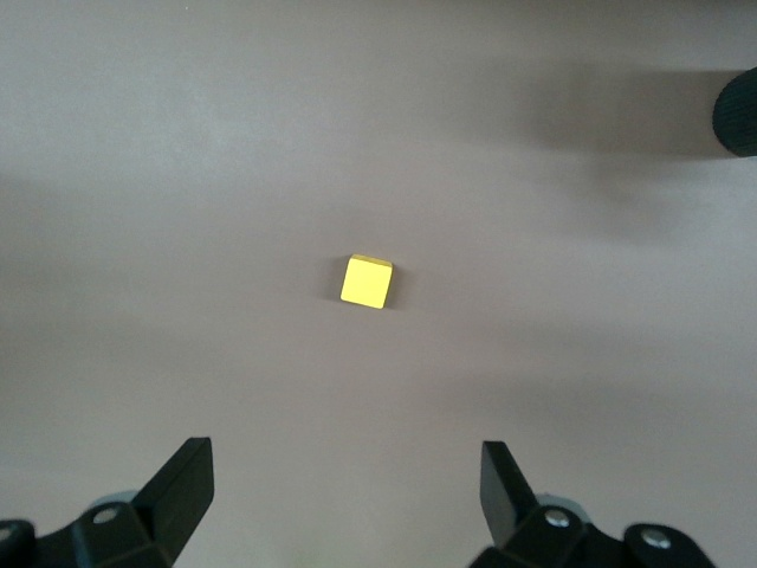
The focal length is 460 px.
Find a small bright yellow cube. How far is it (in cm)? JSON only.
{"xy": [369, 275], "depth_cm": 51.9}
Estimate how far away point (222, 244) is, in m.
0.566
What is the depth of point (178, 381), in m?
0.601
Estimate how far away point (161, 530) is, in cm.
11.6
